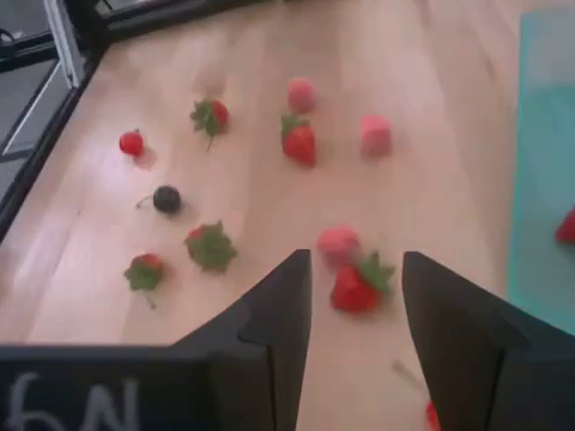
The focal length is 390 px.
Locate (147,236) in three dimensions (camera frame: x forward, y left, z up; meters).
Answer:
(0.368, 0.127, -0.019)

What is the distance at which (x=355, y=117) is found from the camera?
1.220 ft

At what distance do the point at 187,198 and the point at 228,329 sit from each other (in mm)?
329

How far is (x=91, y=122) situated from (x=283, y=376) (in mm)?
535

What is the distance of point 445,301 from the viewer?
0.246 feet

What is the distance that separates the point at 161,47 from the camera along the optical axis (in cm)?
59.2

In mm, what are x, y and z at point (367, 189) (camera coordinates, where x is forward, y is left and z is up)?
(317, -66, 21)

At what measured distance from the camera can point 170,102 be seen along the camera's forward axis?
49.2 centimetres

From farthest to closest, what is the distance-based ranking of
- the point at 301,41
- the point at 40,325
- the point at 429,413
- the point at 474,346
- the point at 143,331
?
1. the point at 301,41
2. the point at 40,325
3. the point at 143,331
4. the point at 429,413
5. the point at 474,346

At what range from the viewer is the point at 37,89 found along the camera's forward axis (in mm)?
628

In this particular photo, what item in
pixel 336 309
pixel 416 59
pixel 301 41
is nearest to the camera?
pixel 336 309

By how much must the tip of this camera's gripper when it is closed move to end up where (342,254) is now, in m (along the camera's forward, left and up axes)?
(0.158, -0.018, -0.009)

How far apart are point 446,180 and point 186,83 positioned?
360 mm

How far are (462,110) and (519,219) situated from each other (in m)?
0.12

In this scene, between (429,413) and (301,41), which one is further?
(301,41)

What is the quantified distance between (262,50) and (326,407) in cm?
42.4

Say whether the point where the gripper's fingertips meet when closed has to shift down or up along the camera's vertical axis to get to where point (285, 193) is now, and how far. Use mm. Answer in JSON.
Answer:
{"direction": "up", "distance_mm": 38}

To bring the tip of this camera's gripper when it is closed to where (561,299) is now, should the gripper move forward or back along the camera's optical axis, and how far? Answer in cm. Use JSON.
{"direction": "forward", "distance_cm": 11.3}

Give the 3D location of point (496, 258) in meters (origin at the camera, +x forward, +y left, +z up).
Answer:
(0.248, -0.140, -0.029)

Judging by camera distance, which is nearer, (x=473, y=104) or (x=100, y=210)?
(x=473, y=104)

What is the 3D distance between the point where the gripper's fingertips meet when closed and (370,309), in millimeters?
158

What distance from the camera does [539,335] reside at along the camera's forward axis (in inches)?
2.35

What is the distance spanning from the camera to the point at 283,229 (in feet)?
1.05

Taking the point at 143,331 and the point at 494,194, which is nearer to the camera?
the point at 494,194

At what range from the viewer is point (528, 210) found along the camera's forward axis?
260 millimetres

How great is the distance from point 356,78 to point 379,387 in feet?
1.01

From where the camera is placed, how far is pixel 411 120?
1.134ft
